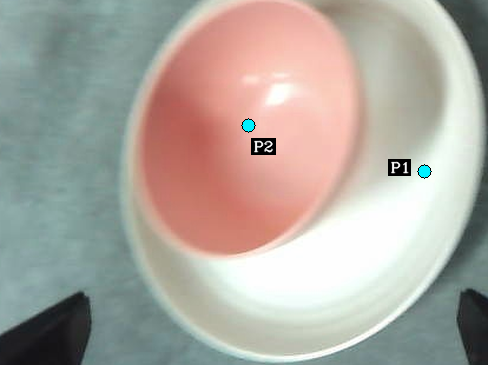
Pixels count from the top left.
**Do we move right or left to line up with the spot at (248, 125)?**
left

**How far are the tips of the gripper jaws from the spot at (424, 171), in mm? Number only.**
145

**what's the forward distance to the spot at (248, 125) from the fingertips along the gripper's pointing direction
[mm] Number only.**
183

